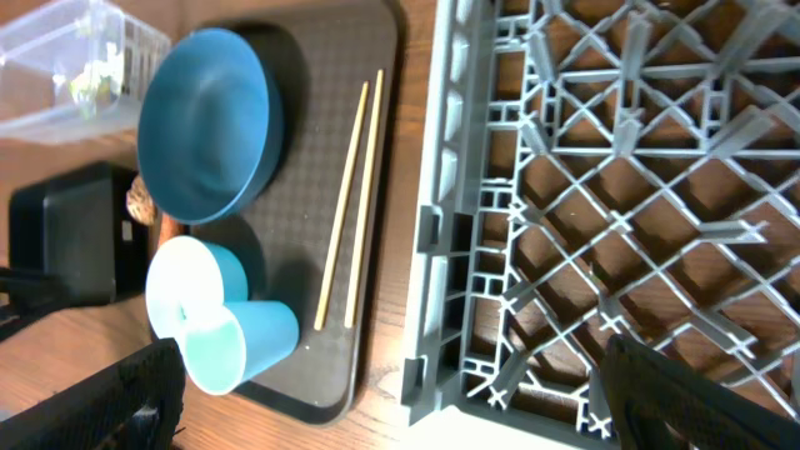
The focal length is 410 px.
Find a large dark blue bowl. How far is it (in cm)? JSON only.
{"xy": [213, 114], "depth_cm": 47.1}
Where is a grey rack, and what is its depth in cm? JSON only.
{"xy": [481, 33], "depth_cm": 29.7}
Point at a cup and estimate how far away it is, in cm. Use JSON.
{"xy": [195, 274], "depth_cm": 45.0}
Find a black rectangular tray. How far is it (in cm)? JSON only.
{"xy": [323, 44], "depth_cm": 40.7}
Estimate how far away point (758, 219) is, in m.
0.250
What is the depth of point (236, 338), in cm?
40.5
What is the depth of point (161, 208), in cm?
44.4
